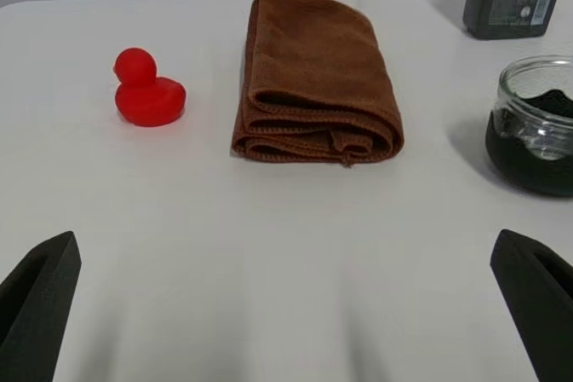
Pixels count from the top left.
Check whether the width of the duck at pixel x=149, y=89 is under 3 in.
yes
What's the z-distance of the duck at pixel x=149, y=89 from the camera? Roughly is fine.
approximately 0.36 m
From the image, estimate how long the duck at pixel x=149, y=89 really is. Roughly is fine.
approximately 0.05 m
